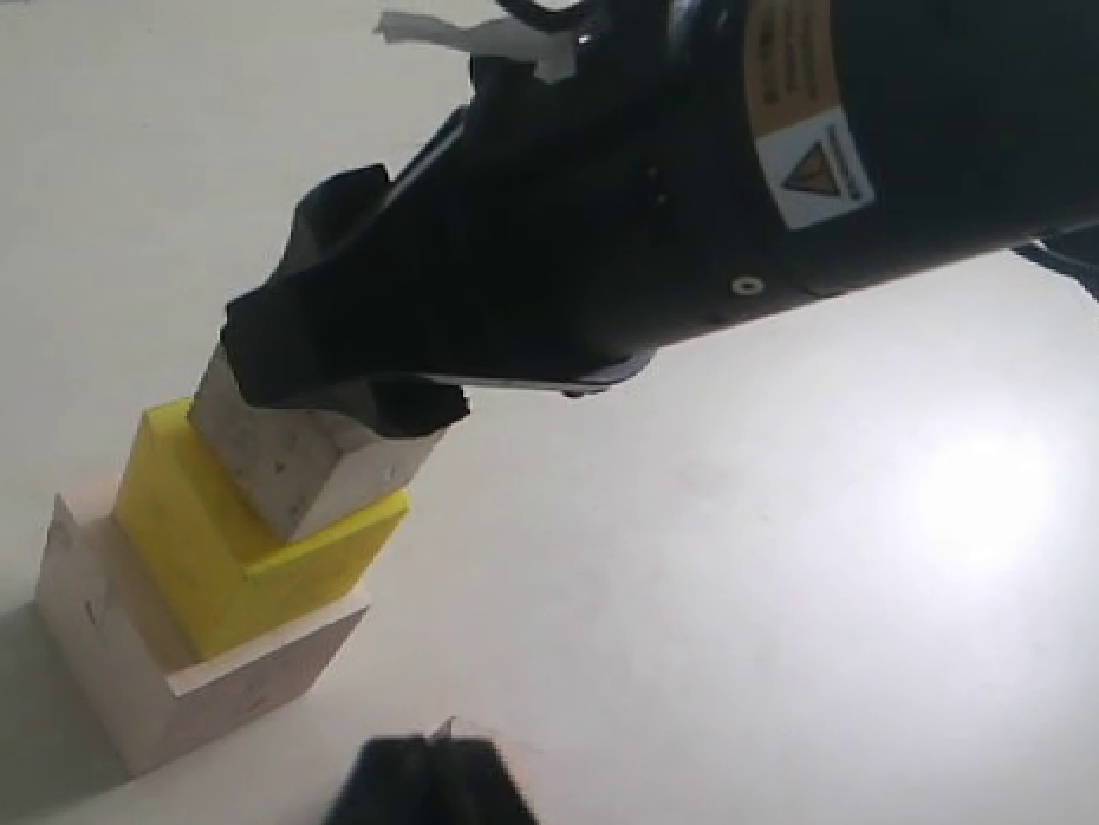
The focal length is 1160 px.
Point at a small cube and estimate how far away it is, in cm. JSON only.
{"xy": [161, 703], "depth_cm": 37.4}
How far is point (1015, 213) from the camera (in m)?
0.17
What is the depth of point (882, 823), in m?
0.54
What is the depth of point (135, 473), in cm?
35.6
